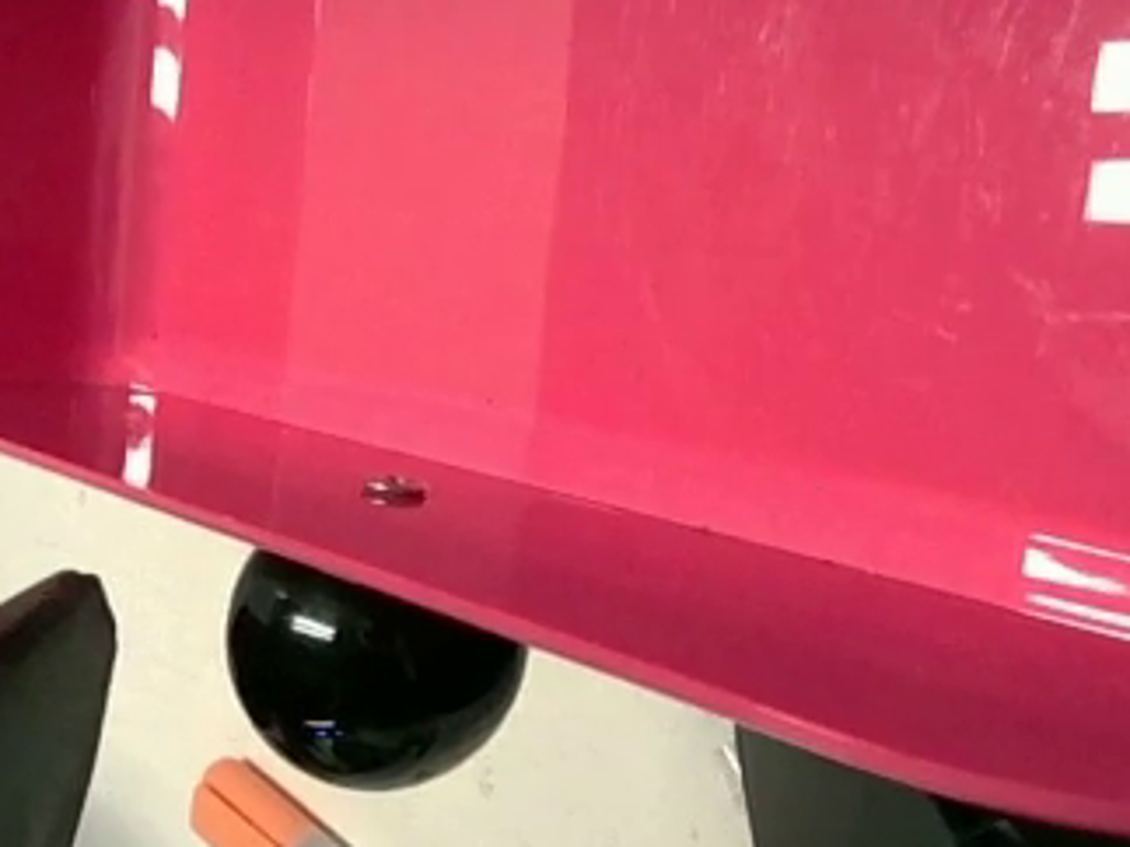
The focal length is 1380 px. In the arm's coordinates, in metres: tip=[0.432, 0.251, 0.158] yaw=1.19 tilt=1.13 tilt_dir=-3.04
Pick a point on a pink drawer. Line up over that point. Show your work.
Pink drawer: at (690, 54)
Going straight down, the gripper lands at: (419, 610)
Error right in the picture ≈ 0.032 m
Error up in the picture ≈ 0.056 m
Picture right, in the arm's axes = (cos(yaw), sin(yaw)) = (cos(1.19), sin(1.19)) = (0.372, 0.928)
Picture up, in the arm's axes = (-sin(yaw), cos(yaw)) = (-0.928, 0.372)
Move = error right * picture right + error up * picture up = 0.032 * (0.372, 0.928) + 0.056 * (-0.928, 0.372) = (-0.040, 0.051) m
Target = tip + move = (0.432, 0.251) + (-0.040, 0.051) = (0.392, 0.302) m
Distance to move = sqrt((-0.040)^2 + 0.051^2) = 0.065 m
Already lined up (within 0.02 m)? 0.065 >= 0.02, so no
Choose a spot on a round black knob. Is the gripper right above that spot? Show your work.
Round black knob: at (372, 663)
Going straight down, the gripper lands at: (419, 610)
Error right in the picture ≈ 0.010 m (measured in the arm's xy plane; from this camera angle, the point appears left of the landing spot)
Error up in the picture ≈ -0.004 m
Picture right, in the arm's axes = (cos(yaw), sin(yaw)) = (cos(1.19), sin(1.19)) = (0.372, 0.928)
Picture up, in the arm's axes = (-sin(yaw), cos(yaw)) = (-0.928, 0.372)
Move = error right * picture right + error up * picture up = 0.010 * (0.372, 0.928) + (-0.004) * (-0.928, 0.372) = (0.007, 0.008) m
Target = tip + move = (0.432, 0.251) + (0.007, 0.008) = (0.439, 0.259) m
Distance to move = sqrt(0.007^2 + 0.008^2) = 0.011 m
Lined up (within 0.02 m)? 0.011 < 0.02, so yes
